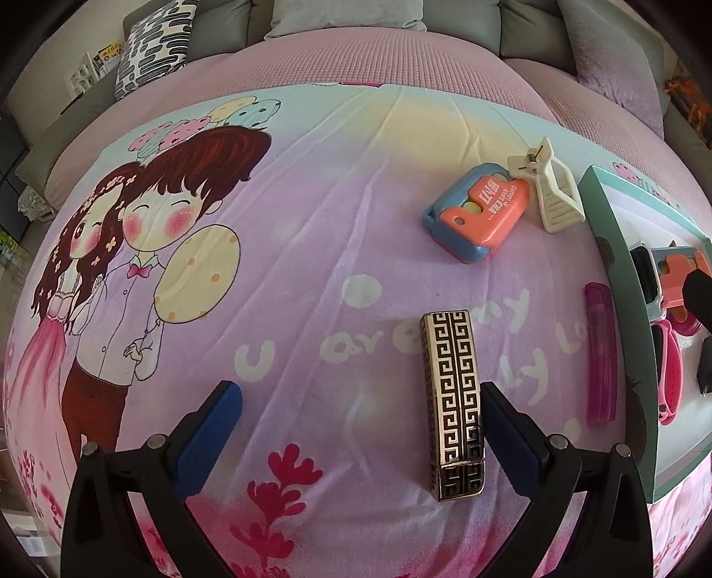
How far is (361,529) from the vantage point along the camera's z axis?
0.09m

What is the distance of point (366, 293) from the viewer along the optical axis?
0.13 metres

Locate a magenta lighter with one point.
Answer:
[600,356]

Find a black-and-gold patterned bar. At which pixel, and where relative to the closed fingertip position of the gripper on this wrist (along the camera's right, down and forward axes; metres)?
[454,403], offset (0.039, 0.003, -0.033)

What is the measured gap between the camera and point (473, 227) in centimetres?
12.2

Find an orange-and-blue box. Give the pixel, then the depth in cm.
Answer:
(481, 211), 12.8 cm

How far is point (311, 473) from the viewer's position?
100mm

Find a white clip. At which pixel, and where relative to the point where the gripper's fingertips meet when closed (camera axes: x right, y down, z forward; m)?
(552,191), offset (0.113, -0.100, -0.015)

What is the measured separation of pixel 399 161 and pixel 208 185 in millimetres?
138

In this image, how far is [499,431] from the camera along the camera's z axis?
0.08 metres

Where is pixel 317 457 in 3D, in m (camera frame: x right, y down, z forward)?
(-0.016, 0.064, 0.103)

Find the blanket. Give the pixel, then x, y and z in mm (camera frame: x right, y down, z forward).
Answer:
[289,249], at (-35, -31, 143)

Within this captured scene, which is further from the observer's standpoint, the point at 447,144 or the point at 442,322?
the point at 447,144

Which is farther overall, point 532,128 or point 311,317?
point 532,128

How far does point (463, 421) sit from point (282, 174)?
0.18 metres

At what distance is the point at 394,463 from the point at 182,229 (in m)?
0.19

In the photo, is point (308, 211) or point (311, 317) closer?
point (311, 317)

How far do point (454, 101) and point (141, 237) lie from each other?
1.011ft

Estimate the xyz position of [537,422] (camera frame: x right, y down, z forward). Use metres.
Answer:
(0.088, 0.056, 0.102)

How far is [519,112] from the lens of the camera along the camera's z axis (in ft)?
0.68

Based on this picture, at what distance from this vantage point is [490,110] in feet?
0.65

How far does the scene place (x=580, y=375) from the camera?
0.11 meters
